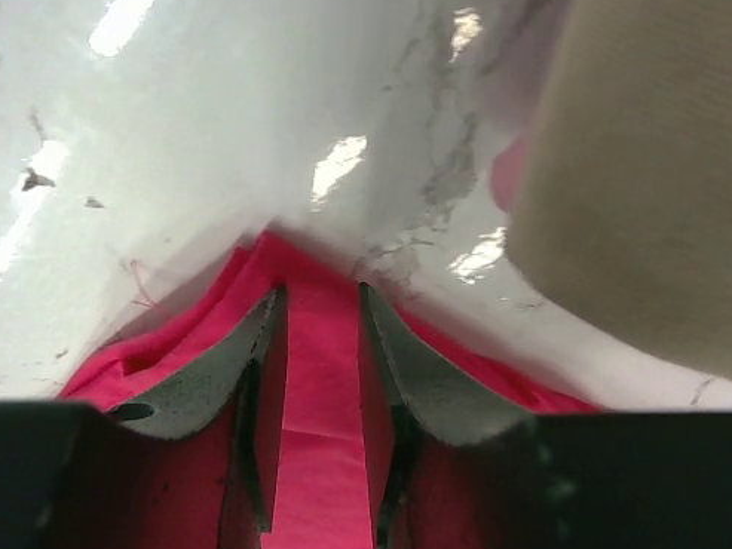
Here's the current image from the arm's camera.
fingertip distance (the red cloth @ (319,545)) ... 7.5 inches
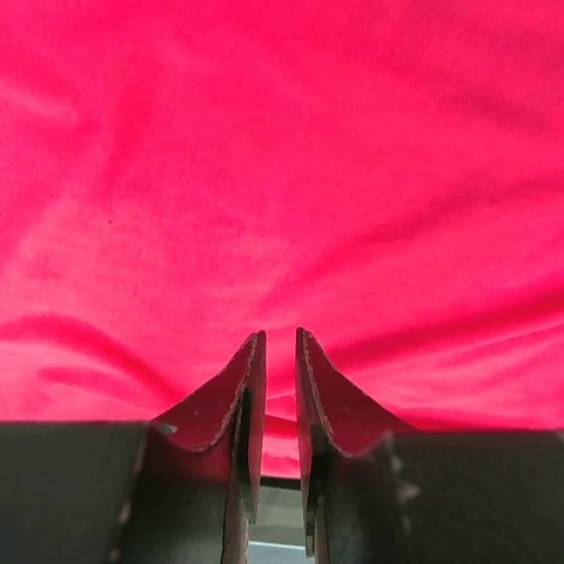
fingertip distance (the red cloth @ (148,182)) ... 3.4 inches
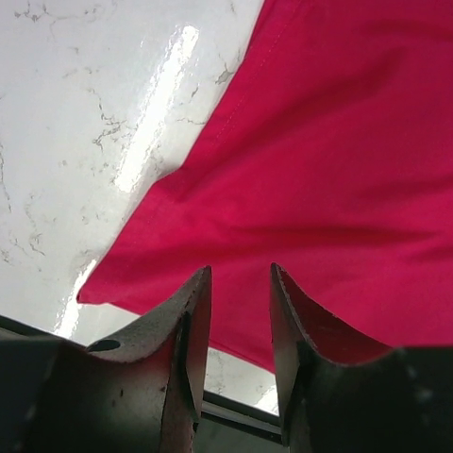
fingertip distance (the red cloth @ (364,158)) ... 6.2 inches
